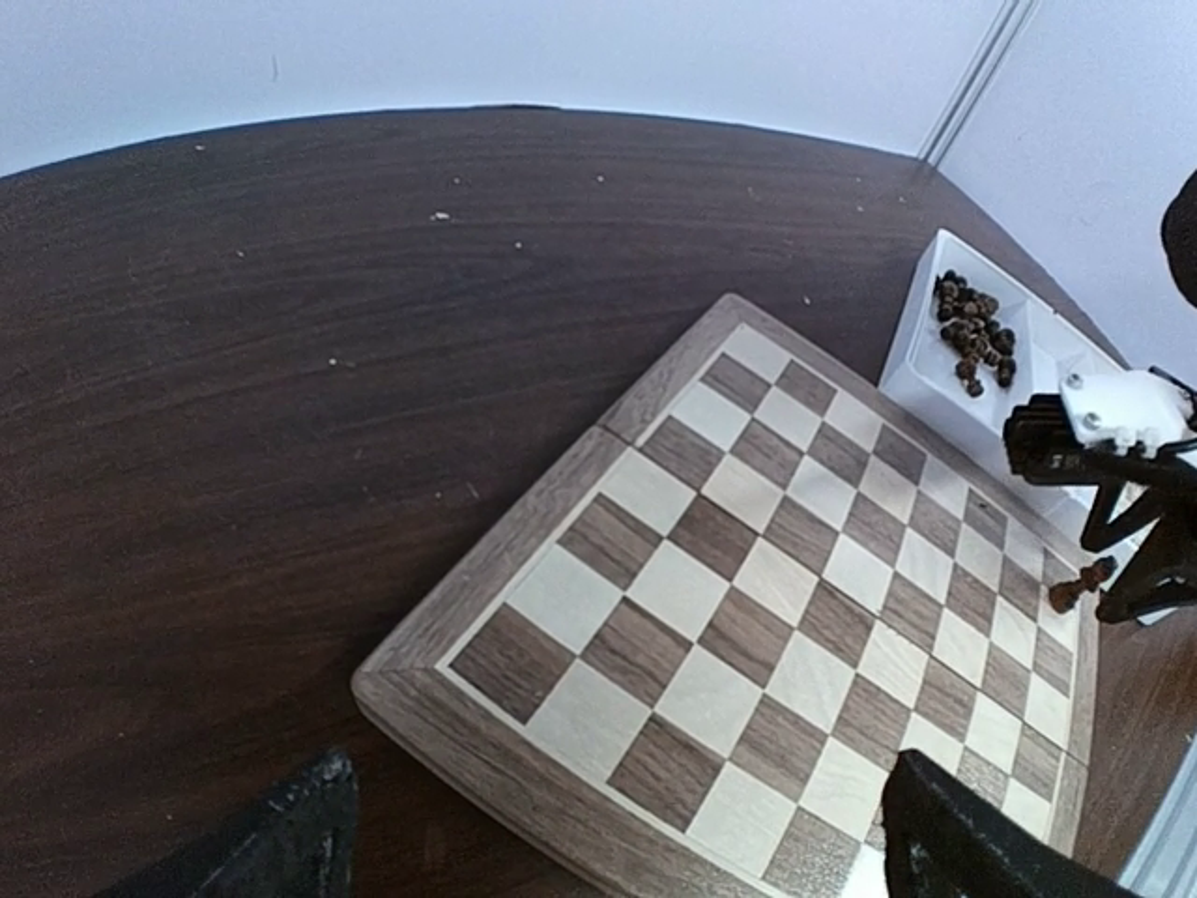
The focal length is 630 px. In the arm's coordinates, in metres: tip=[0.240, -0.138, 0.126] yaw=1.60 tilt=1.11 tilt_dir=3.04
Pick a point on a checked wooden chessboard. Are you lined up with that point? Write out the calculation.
Checked wooden chessboard: pixel (762, 590)
Going straight down, the gripper lands at: (541, 837)
Gap right in the picture: about 0.079 m
Gap up in the picture: about 0.095 m
Picture right, in the arm's axes = (cos(yaw), sin(yaw)) = (cos(1.60), sin(1.60)) = (-0.029, 1.000)
Picture up, in the arm's axes = (-sin(yaw), cos(yaw)) = (-1.000, -0.029)
Move = gap right * picture right + gap up * picture up = 0.079 * (-0.029, 1.000) + 0.095 * (-1.000, -0.029) = (-0.097, 0.076) m
Target = tip + move = (0.240, -0.138) + (-0.097, 0.076) = (0.143, -0.062) m
Distance to move = sqrt((-0.097)^2 + 0.076^2) = 0.123 m
Lined up (within 0.02 m)? 0.123 >= 0.02, so no
